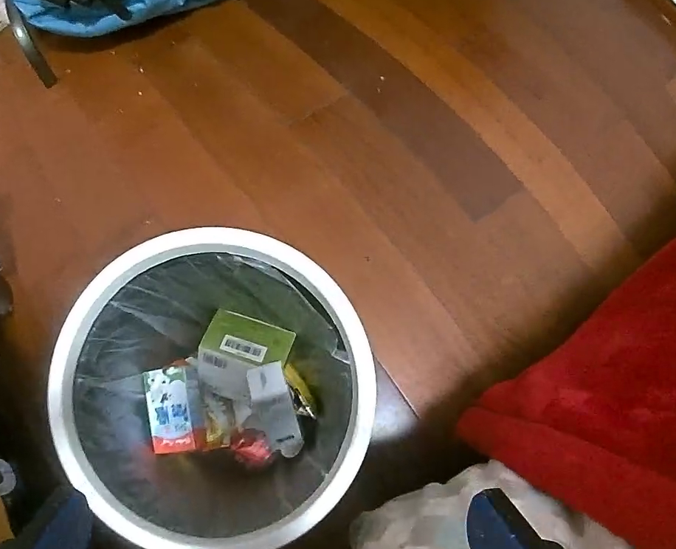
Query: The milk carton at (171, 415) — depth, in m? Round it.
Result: 0.40 m.
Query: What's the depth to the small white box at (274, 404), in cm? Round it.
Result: 41 cm.
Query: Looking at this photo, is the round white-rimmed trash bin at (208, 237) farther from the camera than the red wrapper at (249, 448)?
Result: Nope.
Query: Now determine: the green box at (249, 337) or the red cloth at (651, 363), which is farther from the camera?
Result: The green box.
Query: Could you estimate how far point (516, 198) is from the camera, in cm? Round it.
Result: 66 cm.
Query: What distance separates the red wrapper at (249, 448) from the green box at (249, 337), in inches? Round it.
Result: 5 in.
